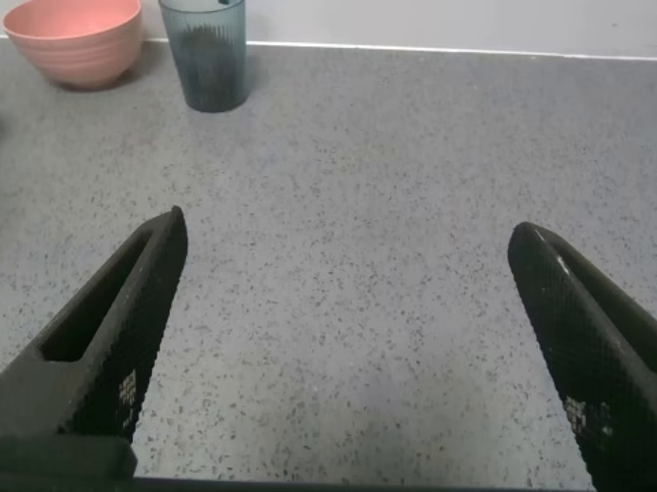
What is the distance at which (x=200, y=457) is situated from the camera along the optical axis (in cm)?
22.1

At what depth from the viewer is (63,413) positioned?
63mm

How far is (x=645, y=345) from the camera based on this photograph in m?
0.084

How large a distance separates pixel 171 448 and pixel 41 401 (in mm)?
181

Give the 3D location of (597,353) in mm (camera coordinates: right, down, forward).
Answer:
(51, 20, 86)

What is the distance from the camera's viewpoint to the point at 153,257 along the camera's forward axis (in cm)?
9.7

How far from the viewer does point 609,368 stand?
82 millimetres

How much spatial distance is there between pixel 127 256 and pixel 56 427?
4.3 centimetres

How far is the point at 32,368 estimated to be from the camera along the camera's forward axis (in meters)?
0.070

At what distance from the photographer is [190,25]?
383mm

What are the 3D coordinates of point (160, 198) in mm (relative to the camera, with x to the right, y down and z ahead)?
(-138, -39, 360)

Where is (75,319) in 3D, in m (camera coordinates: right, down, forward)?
(-0.048, 0.014, 0.081)

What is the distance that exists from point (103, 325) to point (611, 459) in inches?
3.75

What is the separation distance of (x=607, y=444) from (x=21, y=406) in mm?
99

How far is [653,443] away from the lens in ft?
0.233

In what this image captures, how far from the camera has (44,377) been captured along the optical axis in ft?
0.226
